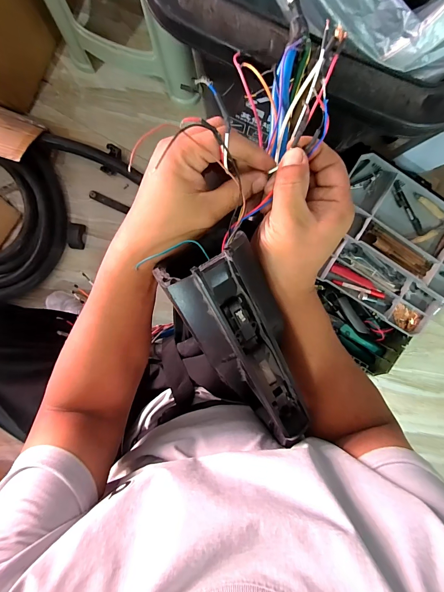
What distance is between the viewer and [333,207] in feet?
0.72

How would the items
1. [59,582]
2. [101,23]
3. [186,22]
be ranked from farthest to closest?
1. [101,23]
2. [186,22]
3. [59,582]

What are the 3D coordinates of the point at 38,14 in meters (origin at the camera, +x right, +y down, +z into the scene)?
(-0.419, -0.644, 0.668)

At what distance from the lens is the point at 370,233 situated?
66.3 cm

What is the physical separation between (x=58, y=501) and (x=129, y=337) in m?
0.14

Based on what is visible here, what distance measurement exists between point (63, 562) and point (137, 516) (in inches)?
1.90

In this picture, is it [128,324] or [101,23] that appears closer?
[128,324]

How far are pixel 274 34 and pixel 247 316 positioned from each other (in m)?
0.29

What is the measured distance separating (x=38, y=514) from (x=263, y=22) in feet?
1.54

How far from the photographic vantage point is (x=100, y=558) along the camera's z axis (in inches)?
7.25

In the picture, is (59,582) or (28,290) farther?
(28,290)

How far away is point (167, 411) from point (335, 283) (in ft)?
1.70

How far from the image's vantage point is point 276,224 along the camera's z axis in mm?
219

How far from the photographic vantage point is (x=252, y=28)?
294mm

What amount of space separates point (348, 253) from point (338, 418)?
537 mm

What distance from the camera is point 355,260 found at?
713 mm

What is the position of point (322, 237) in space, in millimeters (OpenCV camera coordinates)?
(76, -44, 220)

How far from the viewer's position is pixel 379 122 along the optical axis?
32.0 centimetres

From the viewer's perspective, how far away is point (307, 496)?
210 millimetres

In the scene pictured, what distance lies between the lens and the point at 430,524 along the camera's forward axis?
185mm

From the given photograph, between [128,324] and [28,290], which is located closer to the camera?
[128,324]

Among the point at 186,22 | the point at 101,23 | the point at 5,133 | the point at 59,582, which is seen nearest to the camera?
the point at 59,582

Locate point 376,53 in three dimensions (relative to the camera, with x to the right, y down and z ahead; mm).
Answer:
(155, -244, 293)
